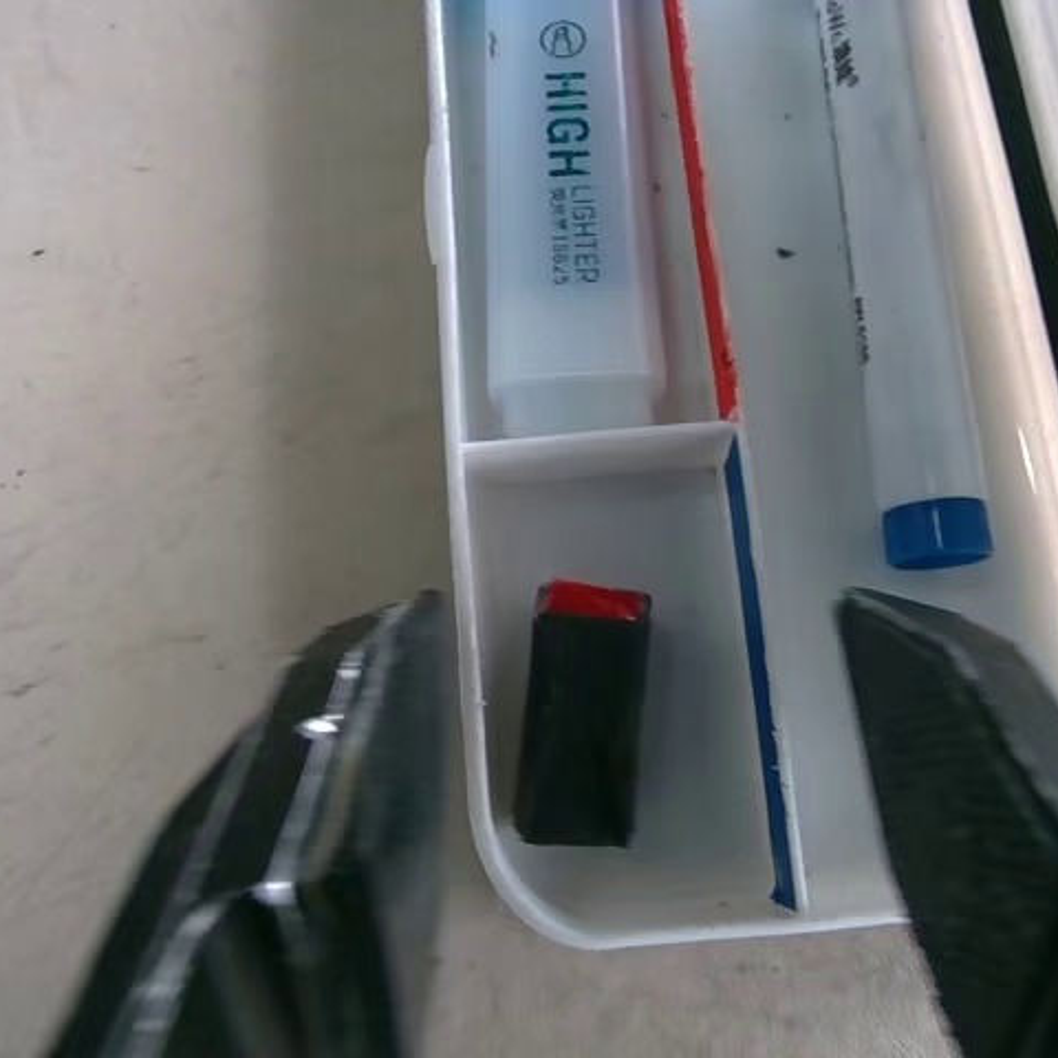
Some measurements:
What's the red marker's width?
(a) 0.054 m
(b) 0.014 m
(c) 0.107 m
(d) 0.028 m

b

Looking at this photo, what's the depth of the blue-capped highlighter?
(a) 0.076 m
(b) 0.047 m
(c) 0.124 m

c

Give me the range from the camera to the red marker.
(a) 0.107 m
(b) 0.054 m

a

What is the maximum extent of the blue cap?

0.013 m

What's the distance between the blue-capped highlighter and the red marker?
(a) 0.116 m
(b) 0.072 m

b

